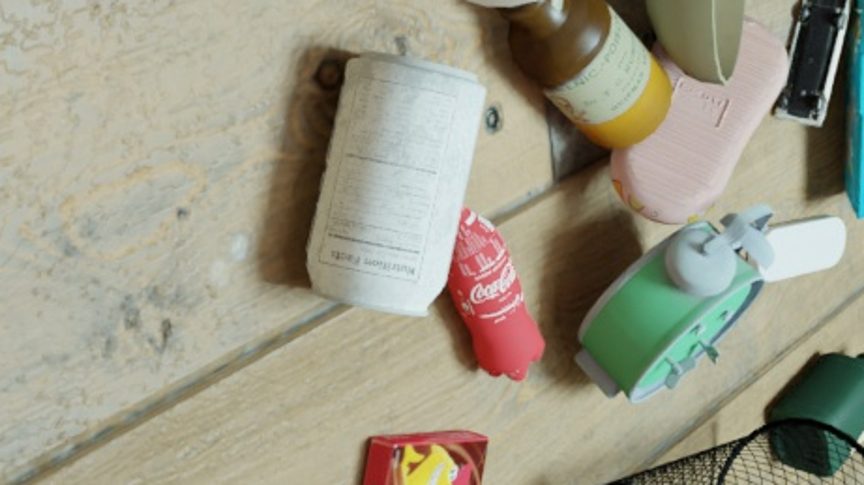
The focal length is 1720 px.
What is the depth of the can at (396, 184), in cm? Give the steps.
Edge pixels: (424, 60), (371, 311)
True size: about 14.2 cm
Size in pixels = sqrt((424 - 371)^2 + (311 - 60)^2) = 257 px
Depth = focal length * true size / size in pixels = 1720 * 14.2 / 257 = 95.0 cm
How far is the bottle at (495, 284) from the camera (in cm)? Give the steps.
Edge pixels: (461, 213), (525, 377)
True size: about 10.8 cm
Size in pixels = sqrt((525 - 461)^2 + (377 - 213)^2) = 176 px
Depth = focal length * true size / size in pixels = 1720 * 10.8 / 176 = 105.5 cm
